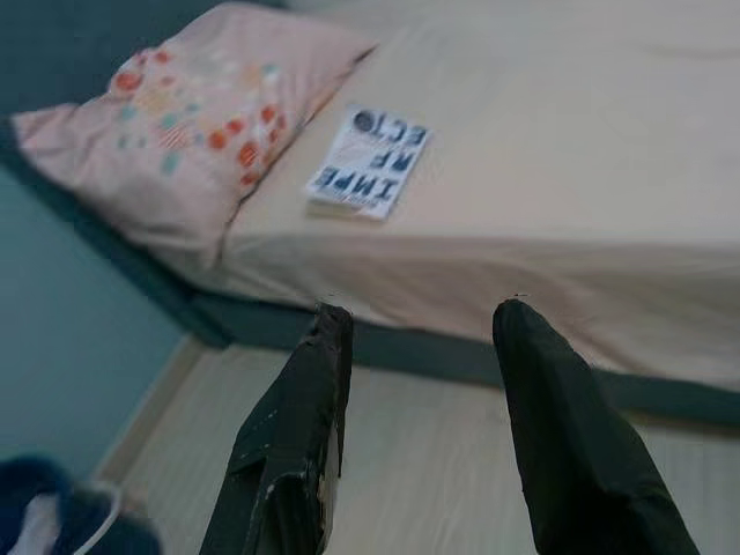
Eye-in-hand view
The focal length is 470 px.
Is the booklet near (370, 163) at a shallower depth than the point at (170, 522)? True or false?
true
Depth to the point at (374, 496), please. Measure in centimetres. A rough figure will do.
85 centimetres
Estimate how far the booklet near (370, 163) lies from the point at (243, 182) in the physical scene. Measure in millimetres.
227 millimetres
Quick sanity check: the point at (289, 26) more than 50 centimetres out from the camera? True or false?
true
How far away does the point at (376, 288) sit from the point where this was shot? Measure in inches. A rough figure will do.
28 inches
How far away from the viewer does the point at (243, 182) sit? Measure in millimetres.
795 millimetres
